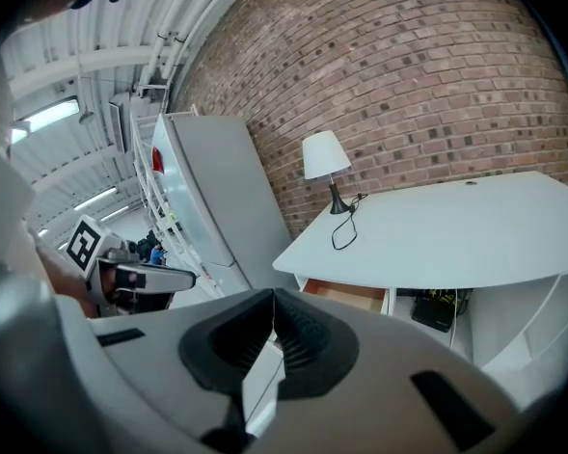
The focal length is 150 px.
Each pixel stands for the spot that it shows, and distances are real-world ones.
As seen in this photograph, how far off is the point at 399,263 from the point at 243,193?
2.645ft

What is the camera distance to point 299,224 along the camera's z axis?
1138 mm

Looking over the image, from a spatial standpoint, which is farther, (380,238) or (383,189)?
(383,189)

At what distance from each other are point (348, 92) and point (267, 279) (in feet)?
3.846

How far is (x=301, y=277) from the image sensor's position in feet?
1.787

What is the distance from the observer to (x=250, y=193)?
879 millimetres

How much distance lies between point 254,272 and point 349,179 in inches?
30.67

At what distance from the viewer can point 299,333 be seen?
0.071 m

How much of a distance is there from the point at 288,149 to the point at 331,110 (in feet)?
1.164

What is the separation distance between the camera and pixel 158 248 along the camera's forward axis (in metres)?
3.460

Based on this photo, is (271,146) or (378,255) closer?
(378,255)

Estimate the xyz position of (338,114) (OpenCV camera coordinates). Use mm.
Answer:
(293, -582, 617)

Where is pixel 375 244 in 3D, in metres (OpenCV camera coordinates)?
(0.257, 0.050, 0.374)

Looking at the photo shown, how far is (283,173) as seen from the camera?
995 millimetres

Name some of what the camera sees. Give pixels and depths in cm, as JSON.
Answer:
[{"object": "drawer", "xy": [347, 294], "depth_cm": 52.0}]

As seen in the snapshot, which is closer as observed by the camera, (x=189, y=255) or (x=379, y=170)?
(x=379, y=170)

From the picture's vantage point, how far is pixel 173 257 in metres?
2.209

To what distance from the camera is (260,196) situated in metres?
0.948
